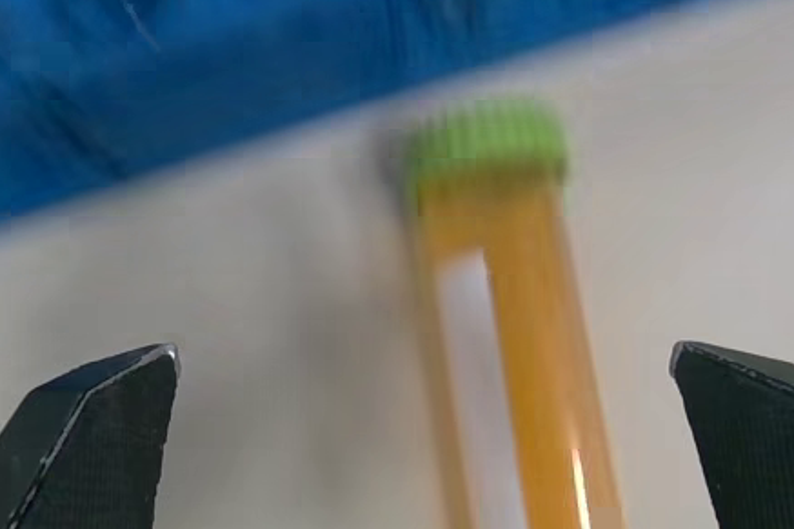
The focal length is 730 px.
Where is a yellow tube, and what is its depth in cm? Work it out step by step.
Position in the image: (511, 371)
Edges: (440, 429), (598, 404)
Apparent size = sqrt((598 - 440)^2 + (429 - 404)^2) = 160 px
Physical size: about 3.4 cm
Distance from the camera = focal length * physical size / apparent size = 730 * 3.4 / 160 = 15.5 cm
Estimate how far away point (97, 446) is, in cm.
7.4
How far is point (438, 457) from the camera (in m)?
0.160
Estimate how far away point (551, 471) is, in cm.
14.1
